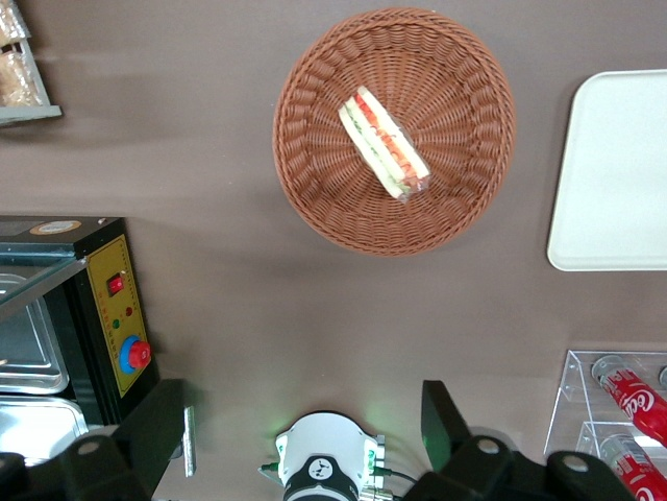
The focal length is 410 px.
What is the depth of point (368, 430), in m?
0.750
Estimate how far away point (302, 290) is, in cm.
64.1
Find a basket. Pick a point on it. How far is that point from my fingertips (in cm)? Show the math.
Where the fingertips would meet: at (306, 385), depth ≈ 16.3 cm
Basket: at (427, 68), depth ≈ 49.5 cm
Forward = object depth - fingertip depth = 49.5 - 16.3 = 33.2 cm
Right of the fingertips ≈ 12.5 cm
Down from the fingertips ≈ -28.3 cm
Distance = √(forward² + right² + down²) = √(33.2² + 12.5² + (-28.3)²) = 45.4 cm
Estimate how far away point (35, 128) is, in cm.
57.2
